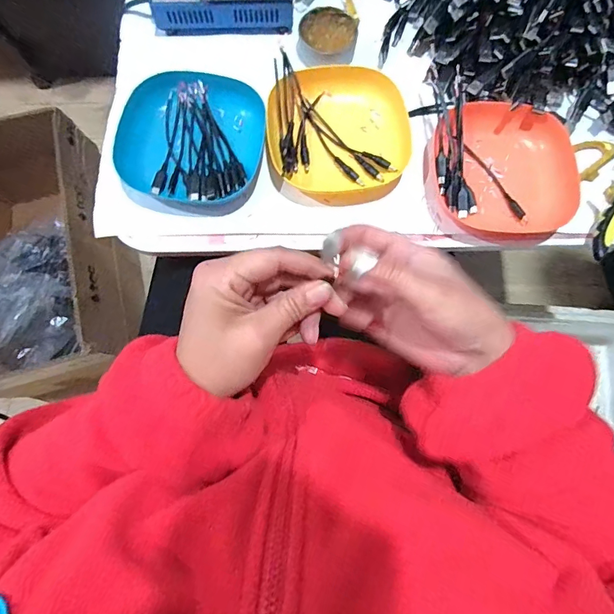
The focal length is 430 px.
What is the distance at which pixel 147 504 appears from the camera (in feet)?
0.76

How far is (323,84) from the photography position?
1.428ft

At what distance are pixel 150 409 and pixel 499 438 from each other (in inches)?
8.11

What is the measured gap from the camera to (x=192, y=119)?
16.77 inches

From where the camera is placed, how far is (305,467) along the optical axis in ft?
0.90

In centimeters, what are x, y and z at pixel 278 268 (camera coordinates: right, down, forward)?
(-1.7, -2.5, 26.2)

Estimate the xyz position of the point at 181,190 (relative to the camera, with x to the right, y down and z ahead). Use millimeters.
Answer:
(-121, -114, 407)

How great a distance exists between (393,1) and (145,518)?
1.811 ft

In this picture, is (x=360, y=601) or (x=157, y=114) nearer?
(x=360, y=601)

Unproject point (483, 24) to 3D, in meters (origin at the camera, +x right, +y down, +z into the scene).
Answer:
(0.185, -0.296, 0.420)

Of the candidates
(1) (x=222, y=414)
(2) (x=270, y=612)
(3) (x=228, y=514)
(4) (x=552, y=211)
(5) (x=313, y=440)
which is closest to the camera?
(2) (x=270, y=612)

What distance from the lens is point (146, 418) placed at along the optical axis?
245 millimetres

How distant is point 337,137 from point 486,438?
312 millimetres

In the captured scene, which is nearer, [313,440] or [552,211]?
[313,440]

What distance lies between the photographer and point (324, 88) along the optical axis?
434 millimetres

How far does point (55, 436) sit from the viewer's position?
293 millimetres

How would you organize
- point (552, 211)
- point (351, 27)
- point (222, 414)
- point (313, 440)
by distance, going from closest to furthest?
1. point (222, 414)
2. point (313, 440)
3. point (552, 211)
4. point (351, 27)

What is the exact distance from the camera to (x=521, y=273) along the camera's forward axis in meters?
0.94

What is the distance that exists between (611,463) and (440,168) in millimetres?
274

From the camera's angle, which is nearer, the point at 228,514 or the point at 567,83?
the point at 228,514

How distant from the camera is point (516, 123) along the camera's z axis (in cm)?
42.7

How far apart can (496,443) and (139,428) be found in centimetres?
20.9

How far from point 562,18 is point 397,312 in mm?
344
